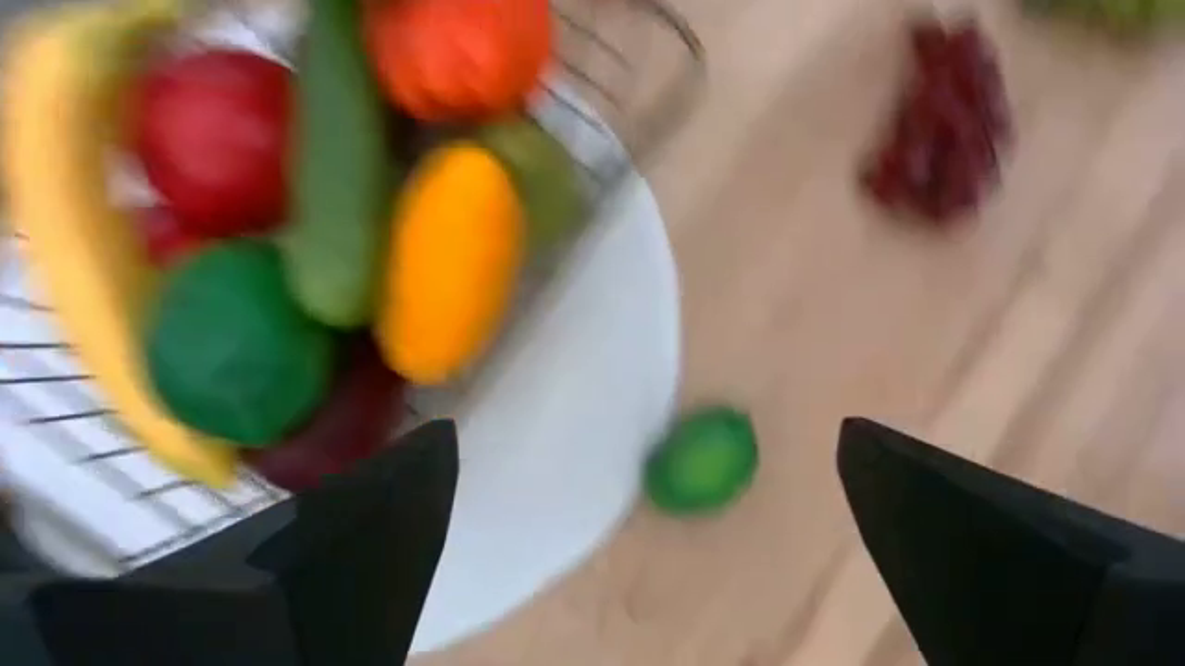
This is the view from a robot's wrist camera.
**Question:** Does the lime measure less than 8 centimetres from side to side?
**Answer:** Yes.

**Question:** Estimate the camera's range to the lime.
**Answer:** 29.6 centimetres.

